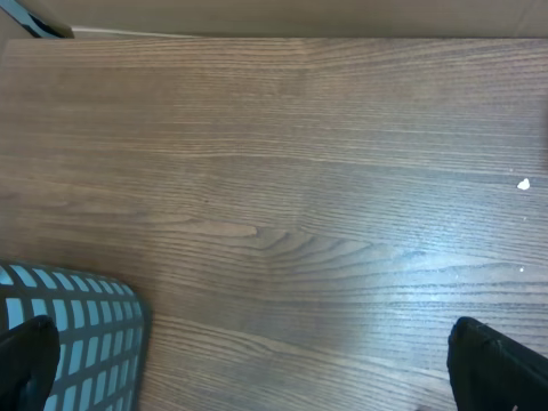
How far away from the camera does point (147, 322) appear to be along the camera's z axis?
42.7cm

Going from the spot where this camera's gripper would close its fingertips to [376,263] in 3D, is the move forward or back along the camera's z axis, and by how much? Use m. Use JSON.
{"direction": "forward", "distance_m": 0.321}

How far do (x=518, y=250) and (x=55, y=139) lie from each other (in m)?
0.60

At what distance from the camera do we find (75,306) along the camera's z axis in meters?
0.28

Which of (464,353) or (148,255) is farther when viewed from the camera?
(148,255)

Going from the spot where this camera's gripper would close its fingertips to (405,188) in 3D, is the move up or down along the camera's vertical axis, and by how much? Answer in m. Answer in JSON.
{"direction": "up", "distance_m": 0.053}

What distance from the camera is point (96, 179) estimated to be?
0.50 m

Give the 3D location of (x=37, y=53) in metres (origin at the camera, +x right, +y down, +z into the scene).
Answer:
(-0.377, -0.243, 0.562)

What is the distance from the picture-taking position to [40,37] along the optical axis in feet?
1.97

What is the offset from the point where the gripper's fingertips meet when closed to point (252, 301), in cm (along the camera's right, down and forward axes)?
(-1.8, 7.8, 33.4)

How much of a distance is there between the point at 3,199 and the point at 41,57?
231mm

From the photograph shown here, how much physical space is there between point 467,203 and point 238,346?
299 mm

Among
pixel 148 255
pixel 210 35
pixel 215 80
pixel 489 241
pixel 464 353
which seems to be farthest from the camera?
pixel 210 35

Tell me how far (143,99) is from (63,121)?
0.13 metres

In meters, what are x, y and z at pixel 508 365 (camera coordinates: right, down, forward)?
(0.045, 0.031, 0.074)

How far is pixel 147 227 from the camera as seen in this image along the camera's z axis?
1.542ft

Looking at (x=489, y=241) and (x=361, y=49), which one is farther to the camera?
(x=361, y=49)

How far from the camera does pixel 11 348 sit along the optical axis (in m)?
0.07

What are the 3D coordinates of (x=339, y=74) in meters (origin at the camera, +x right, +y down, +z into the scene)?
(0.081, -0.163, 0.469)

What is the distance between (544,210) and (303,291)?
264 millimetres

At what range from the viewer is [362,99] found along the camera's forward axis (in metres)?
0.46

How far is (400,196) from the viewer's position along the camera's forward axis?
1.401 feet

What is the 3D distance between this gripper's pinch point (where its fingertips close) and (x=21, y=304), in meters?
0.21

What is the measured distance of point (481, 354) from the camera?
0.269 ft

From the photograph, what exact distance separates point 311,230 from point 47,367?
366mm

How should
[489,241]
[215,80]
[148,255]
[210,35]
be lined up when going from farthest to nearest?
[210,35] > [215,80] > [148,255] > [489,241]

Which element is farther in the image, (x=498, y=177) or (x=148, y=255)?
(x=148, y=255)
